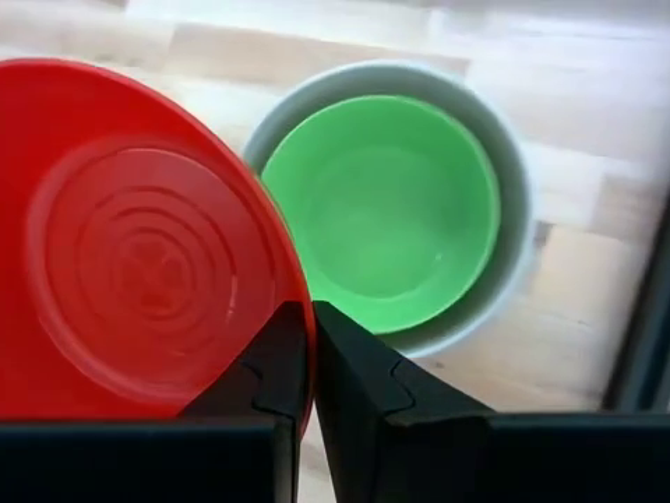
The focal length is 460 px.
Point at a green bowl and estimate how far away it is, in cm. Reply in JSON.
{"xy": [380, 180], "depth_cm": 27.6}
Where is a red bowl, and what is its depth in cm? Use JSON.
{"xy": [80, 270], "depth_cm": 15.0}
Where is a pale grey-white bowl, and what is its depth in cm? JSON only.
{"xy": [371, 77], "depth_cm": 23.1}
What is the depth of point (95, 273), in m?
0.149
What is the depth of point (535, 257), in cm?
26.2
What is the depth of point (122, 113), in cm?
12.3
